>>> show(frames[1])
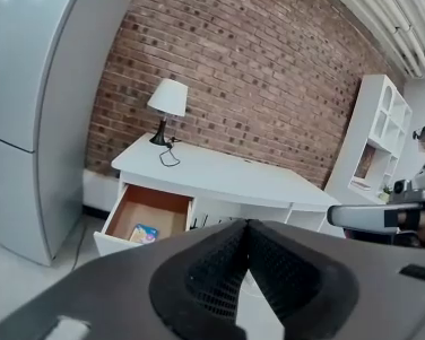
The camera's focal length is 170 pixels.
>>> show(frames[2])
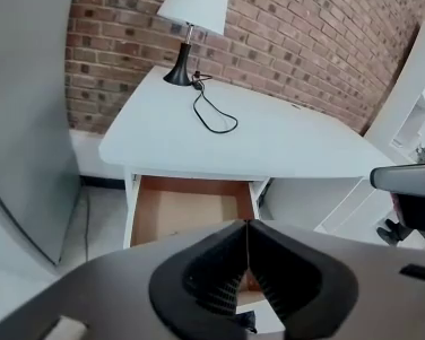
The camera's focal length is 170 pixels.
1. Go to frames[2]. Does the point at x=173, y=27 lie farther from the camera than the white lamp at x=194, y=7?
Yes
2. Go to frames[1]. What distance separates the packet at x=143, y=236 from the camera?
67.8 centimeters
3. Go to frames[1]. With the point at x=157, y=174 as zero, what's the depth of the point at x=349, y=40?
41.9 centimeters
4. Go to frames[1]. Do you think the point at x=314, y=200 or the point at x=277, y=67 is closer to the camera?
The point at x=314, y=200
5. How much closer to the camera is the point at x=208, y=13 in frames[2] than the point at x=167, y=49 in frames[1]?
61.0 centimeters
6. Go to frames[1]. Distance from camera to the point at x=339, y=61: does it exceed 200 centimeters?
No
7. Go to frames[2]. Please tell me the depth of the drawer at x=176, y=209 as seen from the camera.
48.4 centimeters
